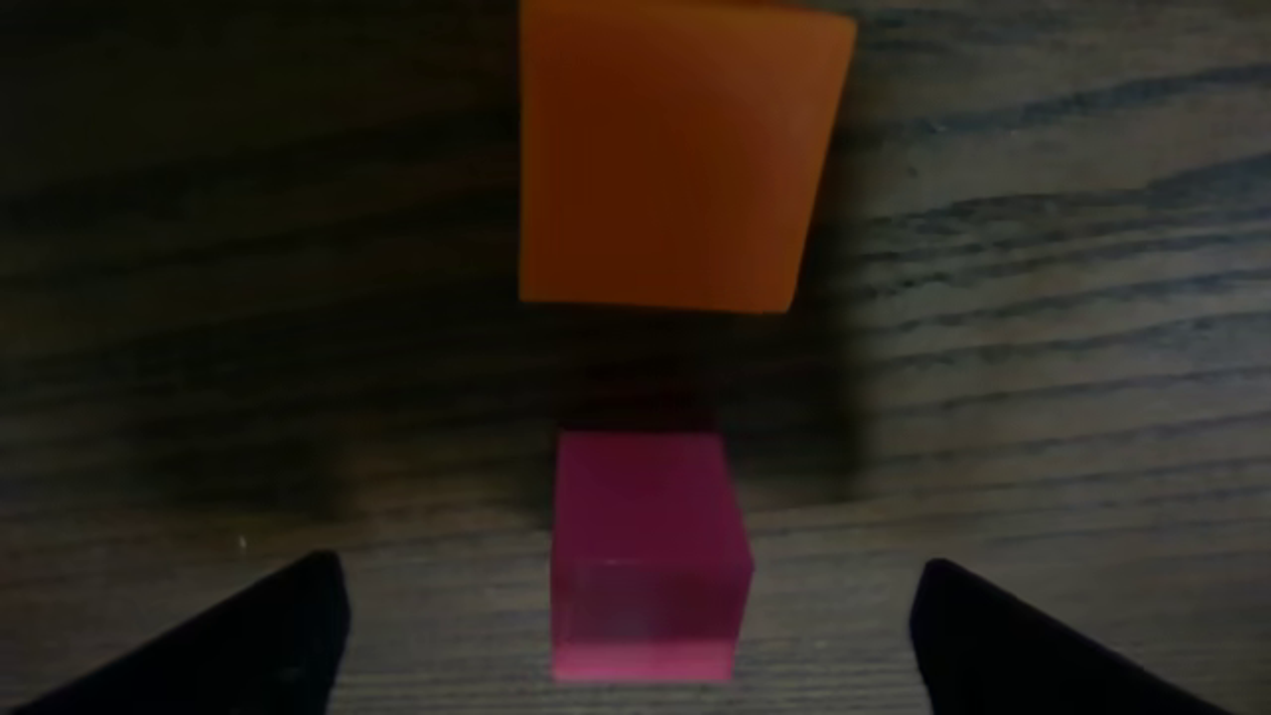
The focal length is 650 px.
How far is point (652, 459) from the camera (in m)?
0.097
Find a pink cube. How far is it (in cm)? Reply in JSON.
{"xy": [650, 557], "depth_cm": 8.2}
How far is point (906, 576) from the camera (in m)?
0.122
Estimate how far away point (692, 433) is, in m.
0.102
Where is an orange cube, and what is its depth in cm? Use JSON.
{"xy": [682, 153], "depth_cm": 5.4}
